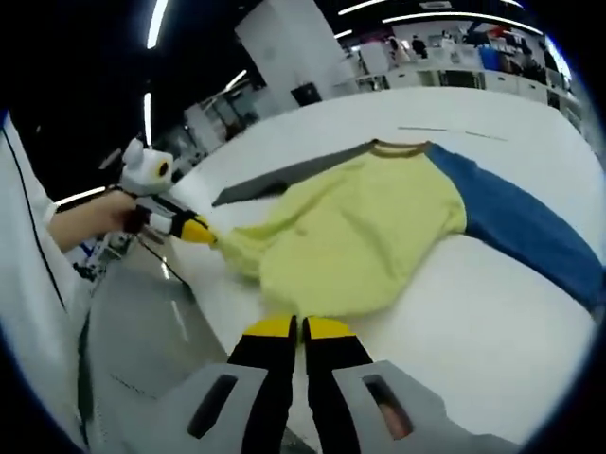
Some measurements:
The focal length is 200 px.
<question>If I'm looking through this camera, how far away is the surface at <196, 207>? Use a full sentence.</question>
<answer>In camera coordinates, the surface at <196, 207> has a depth of 644 millimetres.</answer>
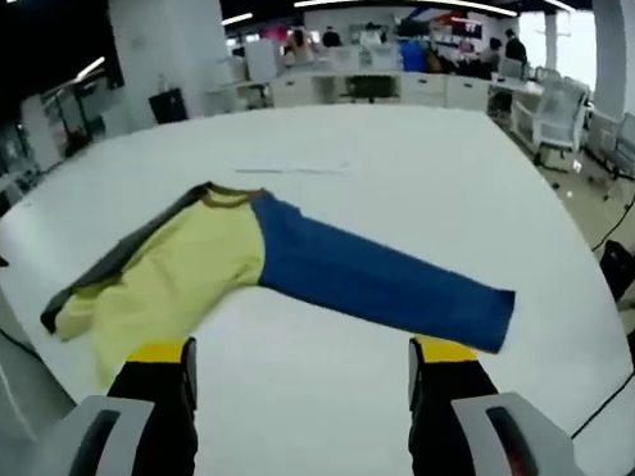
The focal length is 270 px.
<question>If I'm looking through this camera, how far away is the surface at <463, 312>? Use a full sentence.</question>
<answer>In camera coordinates, the surface at <463, 312> has a depth of 261 millimetres.</answer>
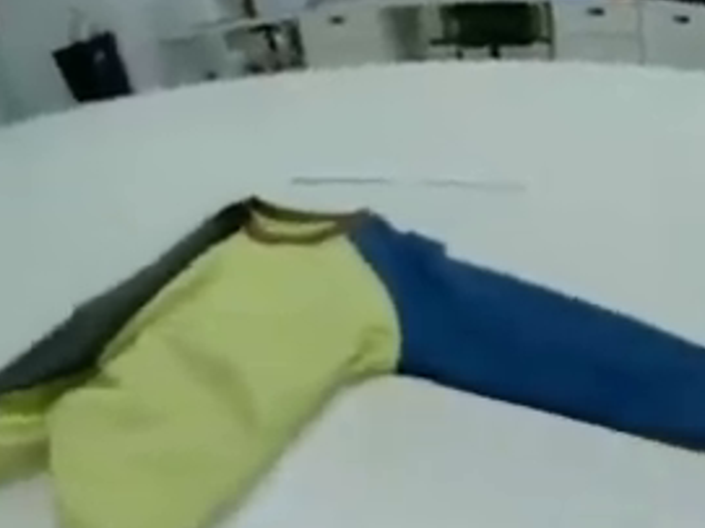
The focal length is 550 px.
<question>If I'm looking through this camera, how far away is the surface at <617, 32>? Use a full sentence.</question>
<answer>In camera coordinates, the surface at <617, 32> has a depth of 2022 millimetres.</answer>
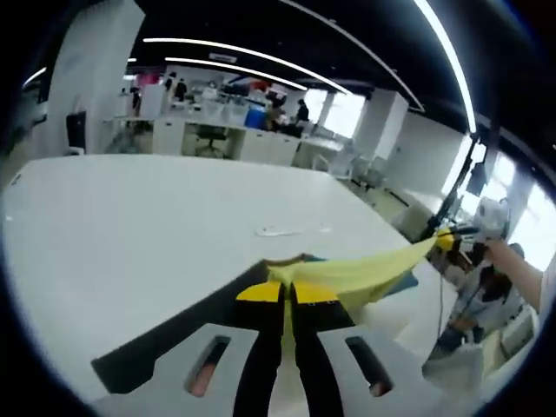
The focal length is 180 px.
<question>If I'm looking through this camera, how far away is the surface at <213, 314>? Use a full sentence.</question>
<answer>In camera coordinates, the surface at <213, 314> has a depth of 279 millimetres.</answer>
